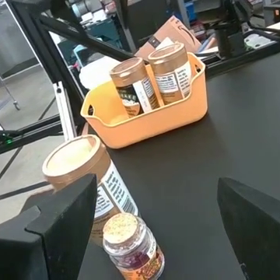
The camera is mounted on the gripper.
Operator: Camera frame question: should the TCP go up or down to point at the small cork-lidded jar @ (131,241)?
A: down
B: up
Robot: A
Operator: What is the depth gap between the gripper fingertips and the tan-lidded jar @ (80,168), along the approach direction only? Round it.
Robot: 4 inches
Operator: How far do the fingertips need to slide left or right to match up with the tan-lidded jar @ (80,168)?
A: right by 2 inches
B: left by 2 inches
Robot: B
